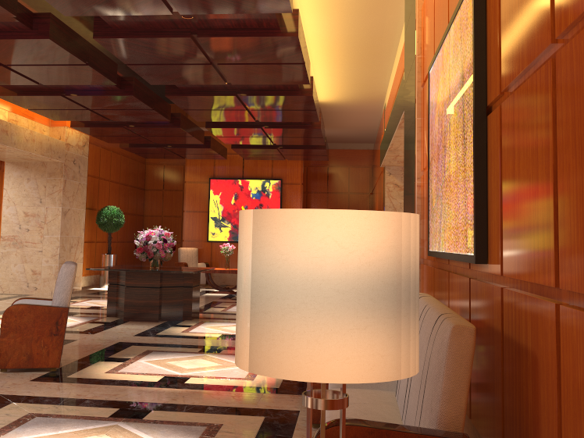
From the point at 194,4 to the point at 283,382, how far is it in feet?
11.2

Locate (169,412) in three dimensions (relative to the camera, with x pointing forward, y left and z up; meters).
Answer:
(4.91, 0.86, -1.35)

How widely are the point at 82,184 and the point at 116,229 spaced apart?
1617mm

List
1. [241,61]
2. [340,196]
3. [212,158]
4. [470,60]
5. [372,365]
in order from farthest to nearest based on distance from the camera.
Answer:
1. [340,196]
2. [212,158]
3. [241,61]
4. [470,60]
5. [372,365]

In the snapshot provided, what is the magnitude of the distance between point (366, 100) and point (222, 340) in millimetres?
7492

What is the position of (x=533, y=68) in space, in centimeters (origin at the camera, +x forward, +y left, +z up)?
(259, -90, 56)

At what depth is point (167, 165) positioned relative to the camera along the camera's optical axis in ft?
69.3

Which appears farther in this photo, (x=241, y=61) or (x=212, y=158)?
(x=212, y=158)

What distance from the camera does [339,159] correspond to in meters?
20.7

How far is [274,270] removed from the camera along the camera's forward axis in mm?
1164

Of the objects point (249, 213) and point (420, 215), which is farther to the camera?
point (420, 215)

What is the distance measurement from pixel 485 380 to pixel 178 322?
7.25 m

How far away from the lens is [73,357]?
273 inches

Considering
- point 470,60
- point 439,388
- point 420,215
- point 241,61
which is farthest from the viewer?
point 241,61

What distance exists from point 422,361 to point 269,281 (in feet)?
6.31

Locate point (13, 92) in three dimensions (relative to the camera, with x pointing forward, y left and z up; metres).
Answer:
(10.16, 4.19, 1.90)

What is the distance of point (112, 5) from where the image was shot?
6033mm

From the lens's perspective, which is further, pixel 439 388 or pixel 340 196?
pixel 340 196

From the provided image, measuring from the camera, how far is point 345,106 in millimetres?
15099

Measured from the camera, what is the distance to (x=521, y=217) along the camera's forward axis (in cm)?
270

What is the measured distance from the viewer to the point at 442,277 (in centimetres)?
495

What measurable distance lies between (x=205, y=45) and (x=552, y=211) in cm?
562

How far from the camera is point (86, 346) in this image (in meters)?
7.69
